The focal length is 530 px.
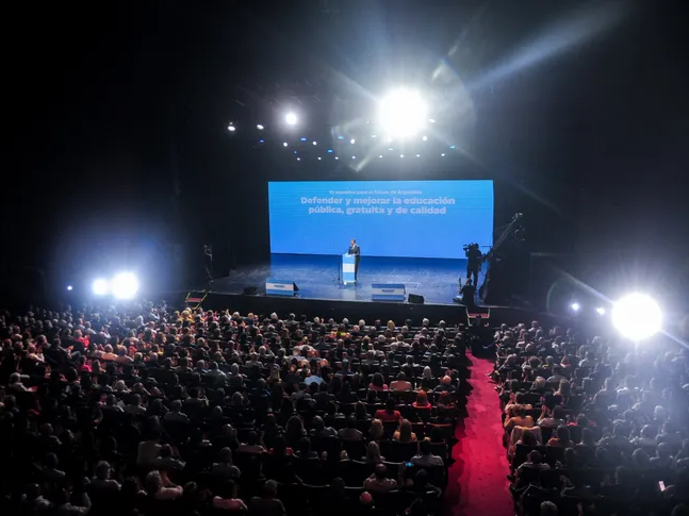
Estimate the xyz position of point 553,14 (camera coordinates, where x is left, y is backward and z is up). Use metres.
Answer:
(-4.73, -12.09, 5.53)

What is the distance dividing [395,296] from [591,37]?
28.1 feet

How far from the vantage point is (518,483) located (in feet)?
22.9

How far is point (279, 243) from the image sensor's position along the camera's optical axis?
2445 cm

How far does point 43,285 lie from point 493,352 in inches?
580

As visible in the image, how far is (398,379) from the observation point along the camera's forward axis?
961cm

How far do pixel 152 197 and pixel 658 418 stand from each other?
1712cm

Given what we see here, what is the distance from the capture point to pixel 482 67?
14.7 meters

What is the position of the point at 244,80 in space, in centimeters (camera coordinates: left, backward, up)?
(289, -1517, 512)

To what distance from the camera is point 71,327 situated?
1336 centimetres

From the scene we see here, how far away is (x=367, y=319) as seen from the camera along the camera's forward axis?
16439 mm

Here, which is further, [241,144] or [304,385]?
[241,144]

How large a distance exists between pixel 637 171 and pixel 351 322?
9892mm

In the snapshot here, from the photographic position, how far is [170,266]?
19069 millimetres

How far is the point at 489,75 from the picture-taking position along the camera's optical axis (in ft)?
49.1

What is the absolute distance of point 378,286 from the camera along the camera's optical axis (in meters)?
16.3

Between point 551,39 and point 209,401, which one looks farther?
point 551,39

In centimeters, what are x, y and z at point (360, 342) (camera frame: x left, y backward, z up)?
(-38, -1263, -201)

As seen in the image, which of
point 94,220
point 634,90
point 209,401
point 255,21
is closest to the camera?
point 209,401

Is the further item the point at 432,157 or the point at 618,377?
the point at 432,157

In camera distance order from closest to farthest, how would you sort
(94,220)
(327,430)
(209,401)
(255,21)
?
(327,430) → (209,401) → (255,21) → (94,220)

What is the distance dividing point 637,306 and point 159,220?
52.7ft

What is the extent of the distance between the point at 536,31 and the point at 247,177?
583 inches
